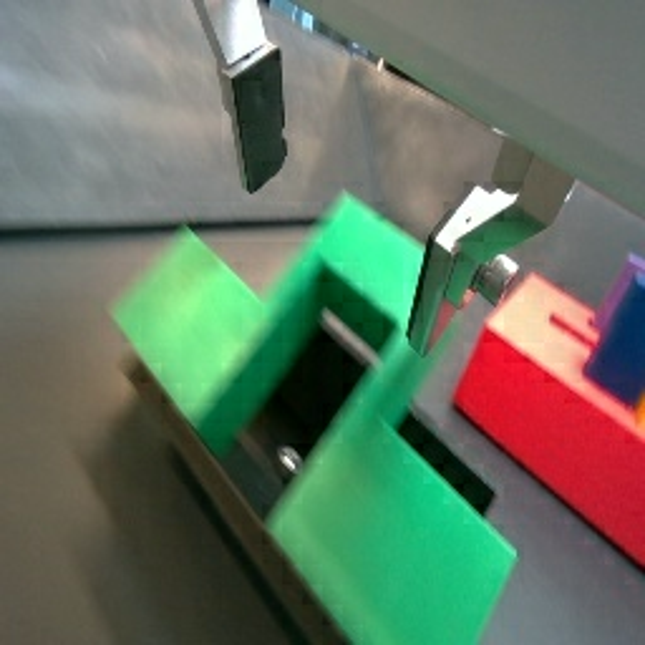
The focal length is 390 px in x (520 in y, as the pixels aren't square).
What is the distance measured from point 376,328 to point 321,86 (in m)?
0.442

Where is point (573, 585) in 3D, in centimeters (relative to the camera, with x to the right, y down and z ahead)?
(13.4, 10.3, 20.2)

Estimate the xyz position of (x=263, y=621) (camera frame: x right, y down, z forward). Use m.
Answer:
(-0.018, 0.078, 0.135)

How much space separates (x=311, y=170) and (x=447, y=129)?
222 mm

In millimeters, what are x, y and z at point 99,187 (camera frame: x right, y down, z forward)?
(-151, -71, 273)

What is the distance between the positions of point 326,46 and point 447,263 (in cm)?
54.0

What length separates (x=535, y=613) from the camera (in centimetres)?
18.1

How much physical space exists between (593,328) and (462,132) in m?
0.283

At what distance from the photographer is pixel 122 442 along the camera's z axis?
0.165m

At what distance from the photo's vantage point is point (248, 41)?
13.5 cm

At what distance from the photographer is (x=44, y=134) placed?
0.827ft

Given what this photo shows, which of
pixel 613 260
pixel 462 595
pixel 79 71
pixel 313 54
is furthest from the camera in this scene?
pixel 313 54

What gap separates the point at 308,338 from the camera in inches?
7.43

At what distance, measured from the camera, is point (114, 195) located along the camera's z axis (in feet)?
0.919

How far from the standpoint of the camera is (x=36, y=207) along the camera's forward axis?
0.241m

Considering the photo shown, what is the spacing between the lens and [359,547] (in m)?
0.117

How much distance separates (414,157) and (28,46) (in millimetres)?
473

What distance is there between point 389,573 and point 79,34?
1.093 feet

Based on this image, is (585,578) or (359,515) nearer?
(359,515)

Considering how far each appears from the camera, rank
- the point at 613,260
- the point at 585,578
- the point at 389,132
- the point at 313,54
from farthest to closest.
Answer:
1. the point at 389,132
2. the point at 313,54
3. the point at 613,260
4. the point at 585,578

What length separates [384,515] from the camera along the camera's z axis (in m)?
0.120

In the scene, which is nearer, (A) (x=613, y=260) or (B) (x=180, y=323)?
(B) (x=180, y=323)
